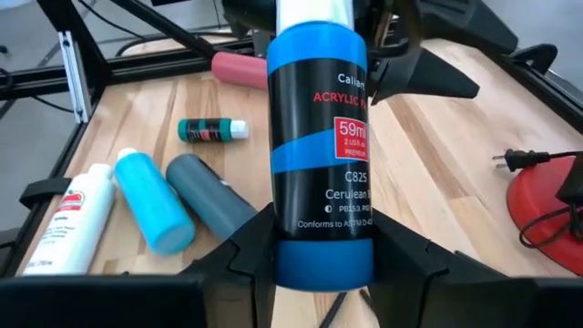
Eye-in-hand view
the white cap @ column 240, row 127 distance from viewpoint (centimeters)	42
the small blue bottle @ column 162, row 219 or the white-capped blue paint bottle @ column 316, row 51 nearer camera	white-capped blue paint bottle
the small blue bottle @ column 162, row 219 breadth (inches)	2
